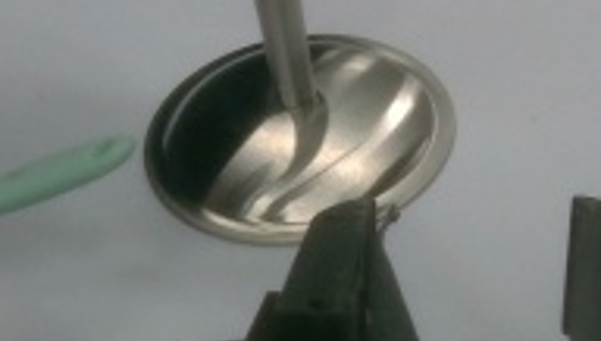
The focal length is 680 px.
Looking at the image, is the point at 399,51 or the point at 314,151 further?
the point at 399,51

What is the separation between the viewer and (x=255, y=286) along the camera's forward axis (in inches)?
10.84

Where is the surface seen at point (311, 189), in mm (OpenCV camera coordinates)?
(6, 8, 301)

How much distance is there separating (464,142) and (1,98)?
24.2cm

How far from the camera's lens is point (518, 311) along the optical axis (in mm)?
248

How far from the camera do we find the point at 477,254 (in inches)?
10.62

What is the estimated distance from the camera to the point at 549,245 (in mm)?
268

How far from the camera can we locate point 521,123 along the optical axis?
1.052ft

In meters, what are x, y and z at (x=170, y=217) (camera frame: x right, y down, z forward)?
(-0.055, 0.021, 0.309)

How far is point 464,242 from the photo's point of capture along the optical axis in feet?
0.902

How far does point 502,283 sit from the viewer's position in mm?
258

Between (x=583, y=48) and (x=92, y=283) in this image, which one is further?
(x=583, y=48)

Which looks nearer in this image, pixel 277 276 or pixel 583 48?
pixel 277 276

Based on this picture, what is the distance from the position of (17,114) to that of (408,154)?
7.96 inches

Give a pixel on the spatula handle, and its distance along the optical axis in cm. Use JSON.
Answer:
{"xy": [14, 189], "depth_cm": 21.2}

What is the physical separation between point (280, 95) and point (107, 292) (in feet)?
0.373

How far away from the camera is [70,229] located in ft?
1.021

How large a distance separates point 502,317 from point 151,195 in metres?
0.165
